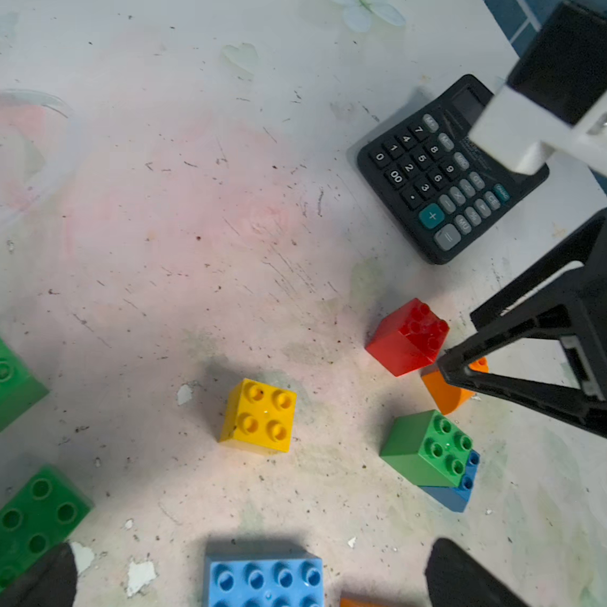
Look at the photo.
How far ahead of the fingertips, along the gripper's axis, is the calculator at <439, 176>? 27.7 cm.
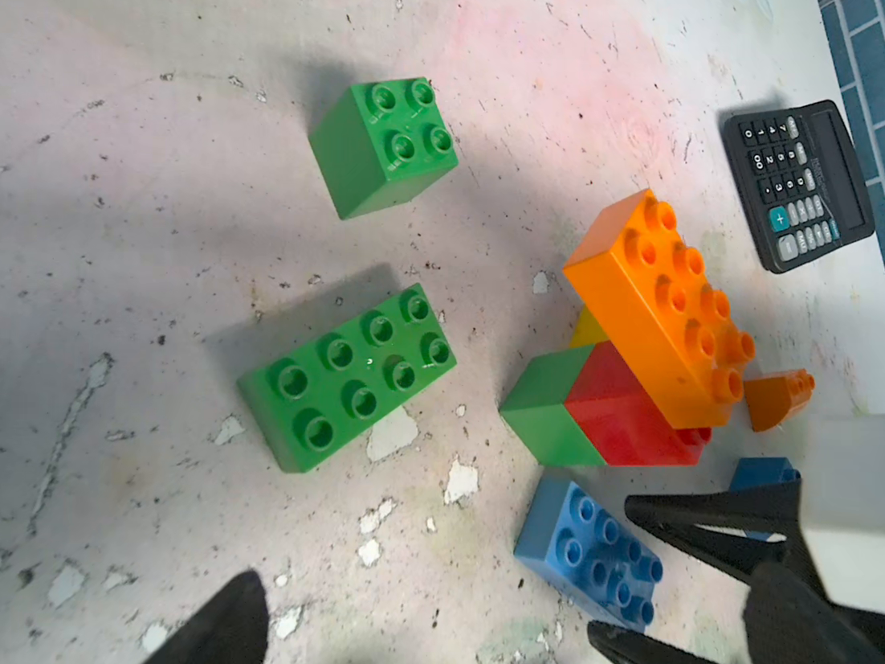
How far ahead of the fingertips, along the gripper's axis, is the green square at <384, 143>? 11.1 cm.
